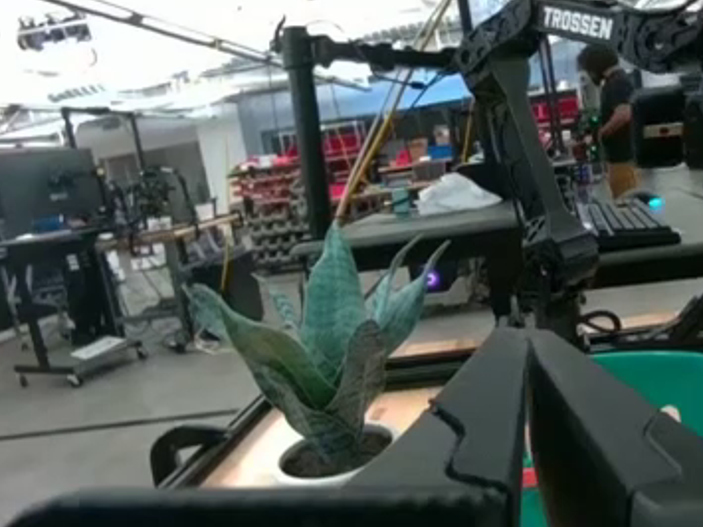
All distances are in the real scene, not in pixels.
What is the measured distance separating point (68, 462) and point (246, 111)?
2.97 metres

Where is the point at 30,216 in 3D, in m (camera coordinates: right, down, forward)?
(-1.956, -0.295, 4.359)

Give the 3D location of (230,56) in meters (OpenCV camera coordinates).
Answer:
(-0.882, -1.552, 4.973)

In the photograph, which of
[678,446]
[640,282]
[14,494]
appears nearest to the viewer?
[678,446]

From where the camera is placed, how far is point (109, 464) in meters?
2.83

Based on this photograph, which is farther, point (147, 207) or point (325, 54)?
point (147, 207)

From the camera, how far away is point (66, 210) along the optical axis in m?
4.45

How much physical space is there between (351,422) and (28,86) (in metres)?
5.30

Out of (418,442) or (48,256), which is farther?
(48,256)

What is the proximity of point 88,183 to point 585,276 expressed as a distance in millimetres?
4305

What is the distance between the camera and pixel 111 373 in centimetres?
408.4

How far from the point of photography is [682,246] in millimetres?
964

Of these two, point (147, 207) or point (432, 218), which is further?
point (147, 207)

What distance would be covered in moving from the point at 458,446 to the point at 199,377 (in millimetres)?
3721

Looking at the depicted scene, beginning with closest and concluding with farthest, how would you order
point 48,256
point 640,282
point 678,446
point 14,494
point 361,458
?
point 678,446 → point 361,458 → point 640,282 → point 14,494 → point 48,256

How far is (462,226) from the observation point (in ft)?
3.60

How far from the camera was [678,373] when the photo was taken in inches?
19.06

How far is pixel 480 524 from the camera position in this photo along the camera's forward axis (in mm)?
35

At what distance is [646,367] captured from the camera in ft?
1.65

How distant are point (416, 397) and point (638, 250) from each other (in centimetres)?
48.4

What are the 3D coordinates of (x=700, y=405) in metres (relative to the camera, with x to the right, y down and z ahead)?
(0.270, 0.111, 0.464)

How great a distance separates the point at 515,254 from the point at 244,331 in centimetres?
70.4

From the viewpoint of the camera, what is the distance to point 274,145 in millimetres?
5136
